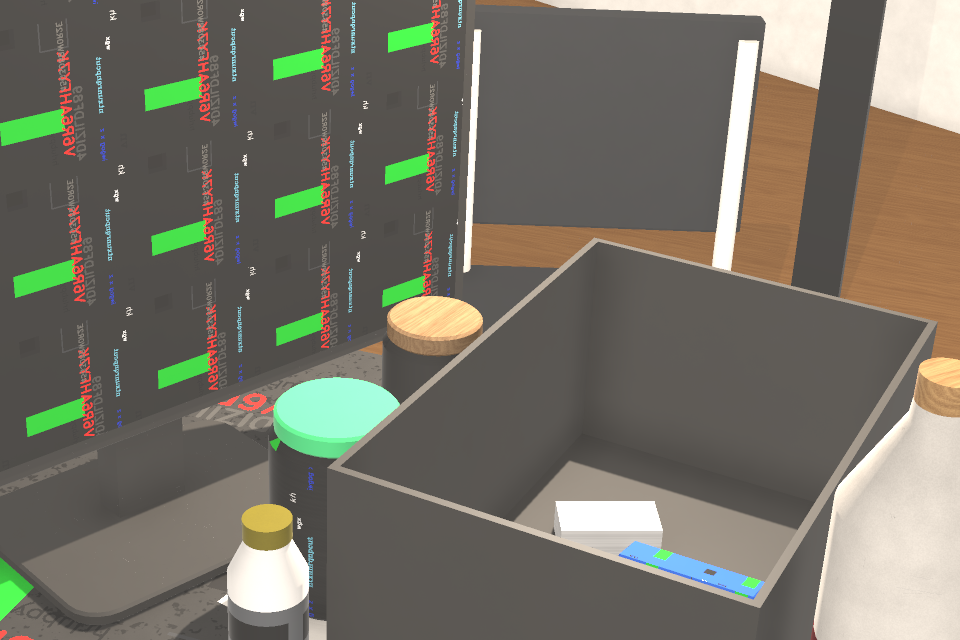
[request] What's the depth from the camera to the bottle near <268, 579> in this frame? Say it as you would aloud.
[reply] three feet
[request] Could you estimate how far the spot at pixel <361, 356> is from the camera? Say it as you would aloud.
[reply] five feet
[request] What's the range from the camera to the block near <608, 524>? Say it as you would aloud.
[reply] four feet
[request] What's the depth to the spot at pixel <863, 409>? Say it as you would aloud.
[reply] four feet
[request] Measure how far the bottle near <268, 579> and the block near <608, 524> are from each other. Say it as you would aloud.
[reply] one foot
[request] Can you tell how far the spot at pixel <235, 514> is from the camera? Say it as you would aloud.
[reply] four feet
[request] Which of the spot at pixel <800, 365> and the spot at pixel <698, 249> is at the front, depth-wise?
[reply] the spot at pixel <800, 365>
